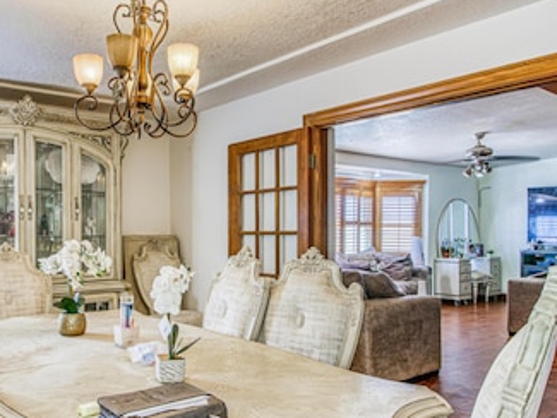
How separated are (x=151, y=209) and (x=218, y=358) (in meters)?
3.24

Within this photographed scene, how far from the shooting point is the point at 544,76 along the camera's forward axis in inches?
104

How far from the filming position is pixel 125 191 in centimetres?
471

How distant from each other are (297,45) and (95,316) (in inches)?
80.9

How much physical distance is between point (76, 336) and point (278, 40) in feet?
6.73

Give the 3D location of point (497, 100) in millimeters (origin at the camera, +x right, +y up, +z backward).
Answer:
(1982, 995, -5028)

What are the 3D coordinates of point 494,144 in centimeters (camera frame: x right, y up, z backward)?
(293, 87, -750)

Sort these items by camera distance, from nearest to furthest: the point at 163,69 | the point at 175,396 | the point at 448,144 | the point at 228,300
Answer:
the point at 175,396 → the point at 228,300 → the point at 163,69 → the point at 448,144

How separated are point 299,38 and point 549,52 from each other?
1257 mm

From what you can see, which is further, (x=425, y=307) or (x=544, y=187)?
(x=544, y=187)

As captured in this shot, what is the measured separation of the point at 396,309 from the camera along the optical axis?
3.93 meters

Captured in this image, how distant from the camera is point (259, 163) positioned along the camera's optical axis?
13.4ft

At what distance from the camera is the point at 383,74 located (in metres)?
3.29

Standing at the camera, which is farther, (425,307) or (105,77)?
(425,307)

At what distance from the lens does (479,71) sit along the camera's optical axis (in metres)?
2.88

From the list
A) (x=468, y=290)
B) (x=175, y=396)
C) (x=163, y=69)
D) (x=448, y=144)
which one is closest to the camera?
(x=175, y=396)

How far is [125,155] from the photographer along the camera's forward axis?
4.71 meters

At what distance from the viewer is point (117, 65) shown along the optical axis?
1885mm

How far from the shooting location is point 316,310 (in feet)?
6.98

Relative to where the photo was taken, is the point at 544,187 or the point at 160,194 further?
the point at 544,187

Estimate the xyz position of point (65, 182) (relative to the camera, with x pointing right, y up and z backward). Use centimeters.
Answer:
(-179, 22, -392)

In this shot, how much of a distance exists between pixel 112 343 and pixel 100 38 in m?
1.77

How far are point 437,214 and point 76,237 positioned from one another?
6.98 m
